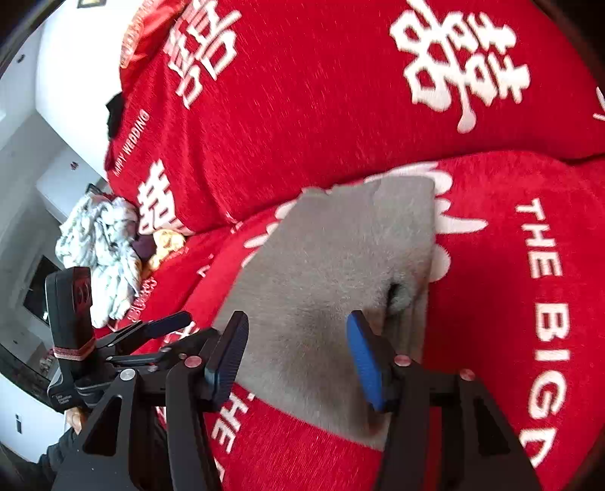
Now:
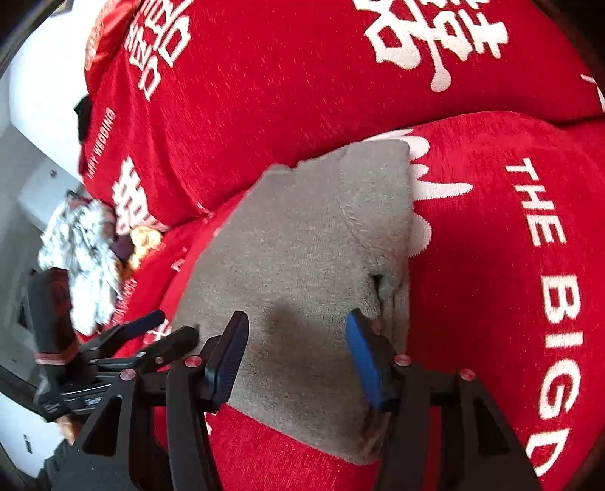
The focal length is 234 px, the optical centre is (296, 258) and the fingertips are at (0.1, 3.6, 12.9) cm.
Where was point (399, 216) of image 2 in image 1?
[423, 248]
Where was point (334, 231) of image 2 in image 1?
[367, 257]
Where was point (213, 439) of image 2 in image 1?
[241, 435]
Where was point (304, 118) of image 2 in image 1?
[341, 146]
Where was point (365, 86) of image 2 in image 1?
[399, 122]
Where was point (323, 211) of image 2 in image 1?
[359, 240]
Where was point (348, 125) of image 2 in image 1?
[380, 155]
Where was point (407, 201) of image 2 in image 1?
[430, 235]
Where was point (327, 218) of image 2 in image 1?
[362, 246]
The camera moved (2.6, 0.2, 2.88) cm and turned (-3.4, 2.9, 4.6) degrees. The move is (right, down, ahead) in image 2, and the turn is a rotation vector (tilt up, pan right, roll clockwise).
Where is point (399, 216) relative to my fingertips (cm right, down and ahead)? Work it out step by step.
Match in image 1: (423, 248)
Lens distortion: too large to triangulate
Estimated depth ≈ 14.0 cm
Right of the camera ≈ 6.7 cm
Down from the camera ≈ -2.8 cm
Offset = (right, down, depth) - fingertips = (6.7, -2.8, 14.0) - (0.1, 3.6, 12.9) = (6.6, -6.4, 1.1) cm
Between the fingers? no
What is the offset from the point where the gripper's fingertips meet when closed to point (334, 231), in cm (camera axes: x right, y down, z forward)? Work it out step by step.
Match in image 1: (367, 257)
Lens distortion: too large to triangulate
Estimated depth ≈ 15.5 cm
Right of the camera = (x - centre x) · depth / focal length = (334 - 296) · 15.5 / 234 = 2.5 cm
Down from the camera = (y - centre y) · depth / focal length = (231 - 258) · 15.5 / 234 = -1.8 cm
Offset = (right, down, depth) - fingertips = (2.5, -1.8, 15.5) - (0.1, 3.6, 12.9) = (2.4, -5.4, 2.6) cm
Between the fingers? no
